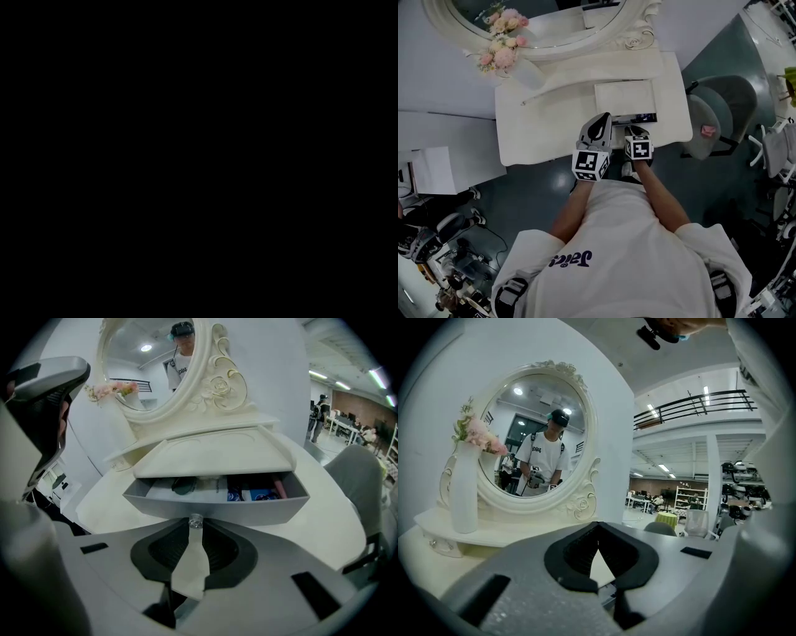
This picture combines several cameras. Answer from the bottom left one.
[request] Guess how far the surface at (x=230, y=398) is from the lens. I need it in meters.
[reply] About 0.243 meters.
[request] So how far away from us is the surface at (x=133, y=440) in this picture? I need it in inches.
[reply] About 13.8 inches.
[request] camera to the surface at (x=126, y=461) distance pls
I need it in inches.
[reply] About 14.4 inches.
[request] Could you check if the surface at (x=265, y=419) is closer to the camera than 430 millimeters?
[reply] Yes.
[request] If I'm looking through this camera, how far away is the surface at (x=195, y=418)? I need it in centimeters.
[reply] About 31.3 centimeters.
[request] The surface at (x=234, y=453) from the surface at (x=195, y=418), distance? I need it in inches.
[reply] About 10.4 inches.
